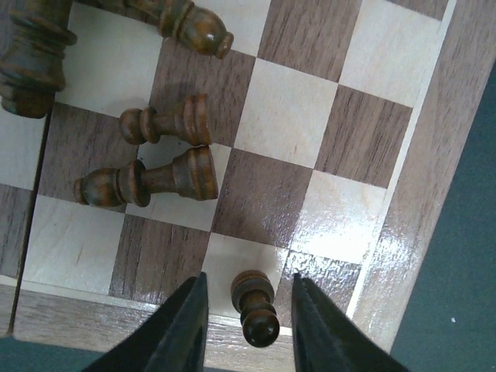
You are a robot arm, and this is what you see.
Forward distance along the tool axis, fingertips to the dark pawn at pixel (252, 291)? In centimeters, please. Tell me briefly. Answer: 0.6 cm forward.
